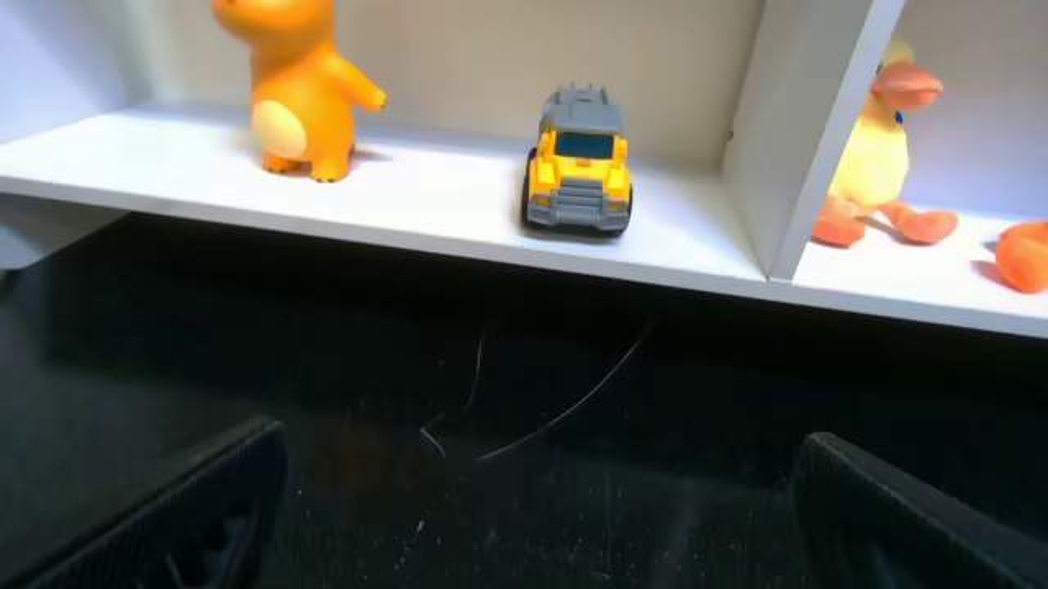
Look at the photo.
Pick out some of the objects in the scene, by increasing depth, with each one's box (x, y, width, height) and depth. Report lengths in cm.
- yellow toy truck: [521, 85, 113, 151]; 28.4 cm
- orange toy: [996, 221, 52, 72]; 28.7 cm
- orange toy: [211, 0, 175, 182]; 32.4 cm
- yellow duck plush toy: [812, 39, 146, 208]; 32.6 cm

